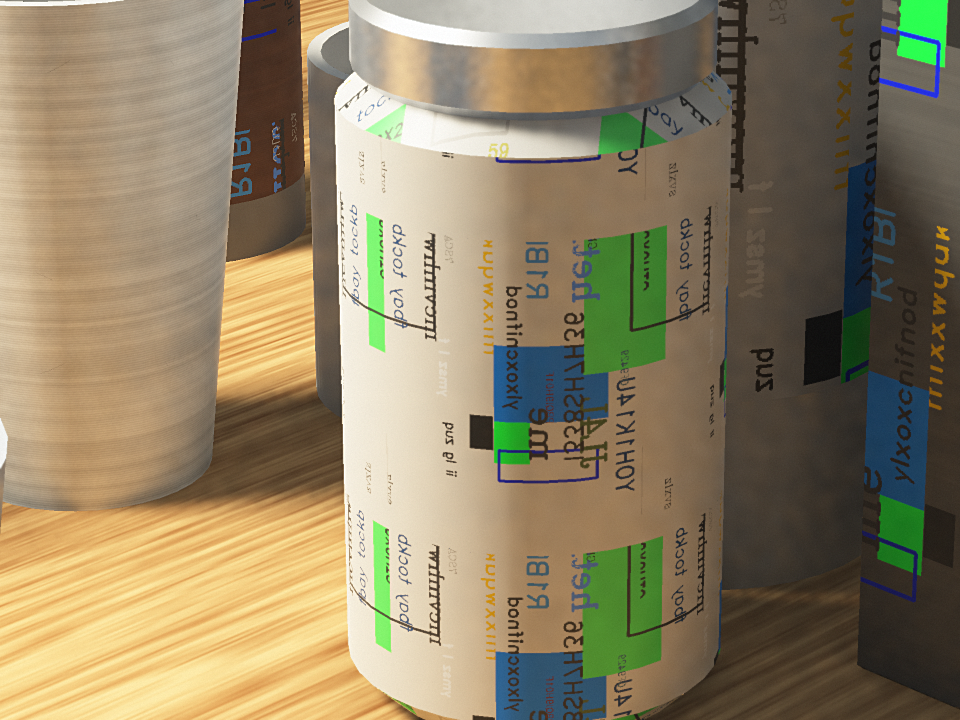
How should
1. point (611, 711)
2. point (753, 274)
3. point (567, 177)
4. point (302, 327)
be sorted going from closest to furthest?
point (567, 177), point (611, 711), point (753, 274), point (302, 327)

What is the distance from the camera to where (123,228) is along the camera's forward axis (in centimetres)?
66.9

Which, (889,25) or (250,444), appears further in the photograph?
(250,444)

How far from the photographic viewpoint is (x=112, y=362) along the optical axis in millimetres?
681

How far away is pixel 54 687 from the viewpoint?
62.2 centimetres

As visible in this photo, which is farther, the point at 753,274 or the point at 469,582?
the point at 753,274

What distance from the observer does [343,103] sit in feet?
1.90

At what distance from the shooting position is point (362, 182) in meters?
0.57

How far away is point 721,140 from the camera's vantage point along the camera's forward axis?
1.888 feet

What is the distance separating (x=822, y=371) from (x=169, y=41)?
0.471ft

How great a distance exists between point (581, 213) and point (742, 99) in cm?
7.4

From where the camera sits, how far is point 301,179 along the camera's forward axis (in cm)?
85.1

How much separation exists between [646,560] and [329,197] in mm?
166

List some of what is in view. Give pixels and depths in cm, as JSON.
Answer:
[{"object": "jar", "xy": [533, 352], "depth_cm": 56.7}]

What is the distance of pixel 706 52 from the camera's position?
57.0 cm

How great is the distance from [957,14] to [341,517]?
0.623ft

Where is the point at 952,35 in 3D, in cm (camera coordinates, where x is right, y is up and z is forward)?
(8.1, 5.5, 56.9)

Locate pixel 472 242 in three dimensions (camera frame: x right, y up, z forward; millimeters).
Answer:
(-1, 20, 561)
